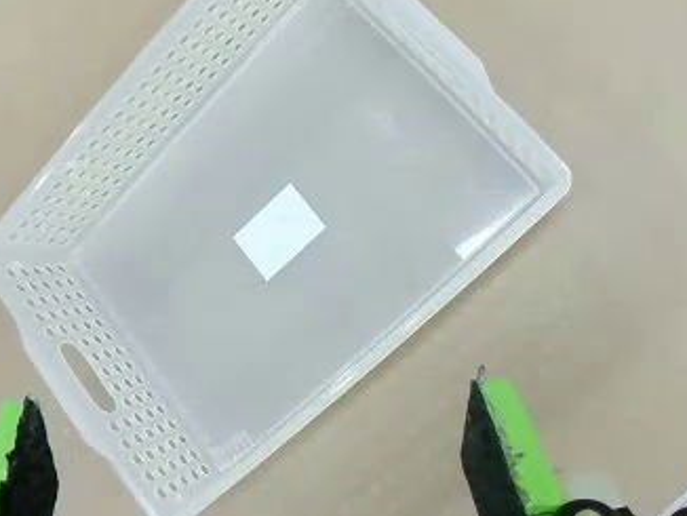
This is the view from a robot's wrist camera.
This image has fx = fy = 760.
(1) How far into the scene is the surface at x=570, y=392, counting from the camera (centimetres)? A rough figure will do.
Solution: 41 centimetres
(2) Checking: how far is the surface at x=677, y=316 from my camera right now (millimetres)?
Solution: 393 millimetres
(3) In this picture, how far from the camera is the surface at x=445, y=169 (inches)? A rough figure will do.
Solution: 17 inches
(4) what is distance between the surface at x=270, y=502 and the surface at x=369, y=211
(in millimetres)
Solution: 192 millimetres
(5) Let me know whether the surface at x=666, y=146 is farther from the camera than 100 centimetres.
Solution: no
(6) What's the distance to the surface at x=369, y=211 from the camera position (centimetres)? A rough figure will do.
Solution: 44 centimetres
